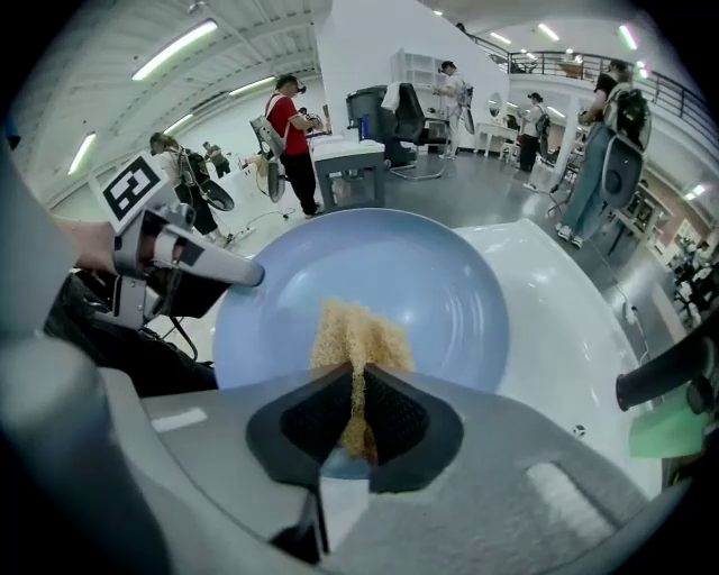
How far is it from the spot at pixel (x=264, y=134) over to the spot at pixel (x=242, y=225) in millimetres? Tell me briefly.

roughly 1446 millimetres

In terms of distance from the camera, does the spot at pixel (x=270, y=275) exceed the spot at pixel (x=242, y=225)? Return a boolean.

False

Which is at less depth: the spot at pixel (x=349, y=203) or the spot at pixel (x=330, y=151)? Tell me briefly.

It looks like the spot at pixel (x=330, y=151) is nearer.

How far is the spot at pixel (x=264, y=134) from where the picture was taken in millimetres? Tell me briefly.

1095 millimetres from the camera.

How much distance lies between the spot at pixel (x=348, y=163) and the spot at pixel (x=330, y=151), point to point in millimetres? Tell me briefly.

Estimated: 147 millimetres.

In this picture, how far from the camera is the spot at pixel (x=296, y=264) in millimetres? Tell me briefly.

193 millimetres.

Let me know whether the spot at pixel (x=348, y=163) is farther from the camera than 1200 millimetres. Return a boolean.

False

